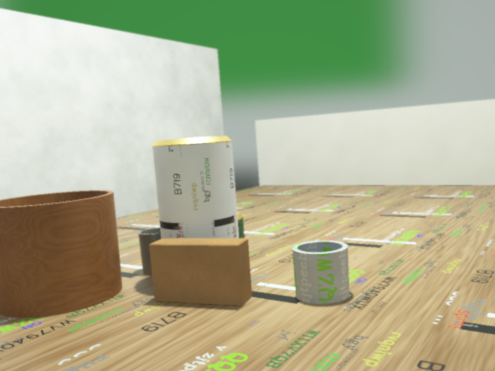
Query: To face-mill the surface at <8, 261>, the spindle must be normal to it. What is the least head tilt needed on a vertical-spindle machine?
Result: approx. 89°
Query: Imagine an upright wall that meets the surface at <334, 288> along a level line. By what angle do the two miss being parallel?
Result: approx. 1°
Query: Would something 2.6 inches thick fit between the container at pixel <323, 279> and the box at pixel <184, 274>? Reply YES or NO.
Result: NO
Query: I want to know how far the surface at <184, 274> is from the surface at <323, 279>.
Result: approx. 4.0 inches
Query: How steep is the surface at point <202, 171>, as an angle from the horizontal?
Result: approx. 90°
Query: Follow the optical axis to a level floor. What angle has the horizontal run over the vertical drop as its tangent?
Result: approx. 84°
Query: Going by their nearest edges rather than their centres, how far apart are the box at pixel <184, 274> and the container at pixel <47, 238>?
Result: approx. 1.6 inches
